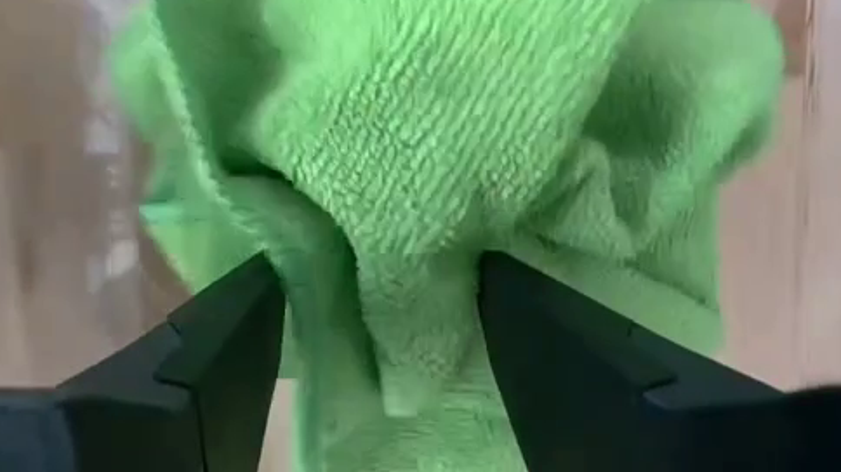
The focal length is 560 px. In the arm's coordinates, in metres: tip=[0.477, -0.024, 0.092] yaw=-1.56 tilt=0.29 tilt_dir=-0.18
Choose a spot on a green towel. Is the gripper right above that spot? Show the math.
Green towel: pixel (475, 91)
Spot straight below the gripper: (389, 279)
Error right in the picture ≈ 0.010 m
Error up in the picture ≈ 0.035 m
Picture right, in the arm's axes = (cos(yaw), sin(yaw)) = (cos(-1.56), sin(-1.56)) = (0.011, -1.000)
Picture up, in the arm's axes = (-sin(yaw), cos(yaw)) = (1.000, 0.011)
Move = error right * picture right + error up * picture up = 0.010 * (0.011, -1.000) + 0.035 * (1.000, 0.011) = (0.035, -0.010) m
Target = tip + move = (0.477, -0.024) + (0.035, -0.010) = (0.512, -0.034) m
Length of the move = sqrt(0.035^2 + (-0.010)^2) = 0.036 m
Lined up (within 0.02 m)? 0.036 >= 0.02, so no
